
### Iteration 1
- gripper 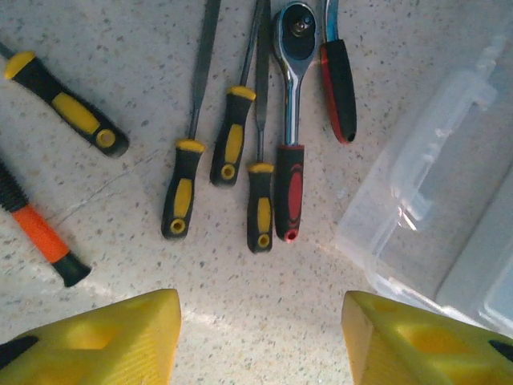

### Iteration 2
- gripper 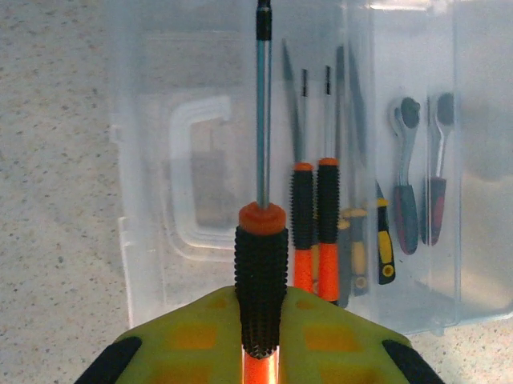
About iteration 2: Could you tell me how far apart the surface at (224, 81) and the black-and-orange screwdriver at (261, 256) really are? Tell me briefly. 22.6 cm
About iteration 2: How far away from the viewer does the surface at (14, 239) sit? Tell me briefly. About 24.7 cm.
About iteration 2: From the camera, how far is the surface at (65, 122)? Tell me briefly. Approximately 24.9 cm.
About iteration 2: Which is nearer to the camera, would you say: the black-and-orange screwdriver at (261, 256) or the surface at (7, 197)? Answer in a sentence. The nearer one is the black-and-orange screwdriver at (261, 256).
